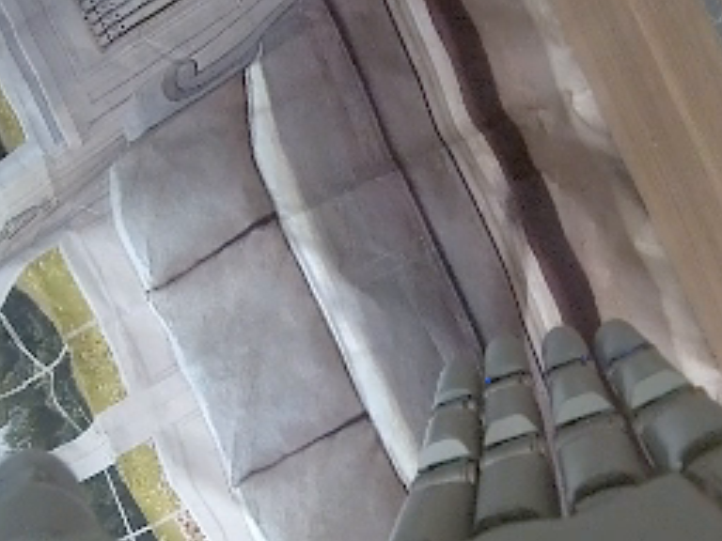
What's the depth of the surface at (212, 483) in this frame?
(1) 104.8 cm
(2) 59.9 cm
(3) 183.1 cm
2

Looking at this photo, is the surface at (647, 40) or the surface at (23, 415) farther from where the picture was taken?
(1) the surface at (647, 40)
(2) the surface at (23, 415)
2

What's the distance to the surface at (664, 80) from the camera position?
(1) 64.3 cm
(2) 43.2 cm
2

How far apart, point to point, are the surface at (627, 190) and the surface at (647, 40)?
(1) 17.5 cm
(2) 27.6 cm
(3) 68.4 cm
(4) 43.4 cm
1

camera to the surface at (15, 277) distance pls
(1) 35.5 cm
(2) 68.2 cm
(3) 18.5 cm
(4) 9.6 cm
2

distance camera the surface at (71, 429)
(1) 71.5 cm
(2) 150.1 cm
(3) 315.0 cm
1

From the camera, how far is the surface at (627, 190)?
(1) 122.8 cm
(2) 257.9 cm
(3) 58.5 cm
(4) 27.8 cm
3

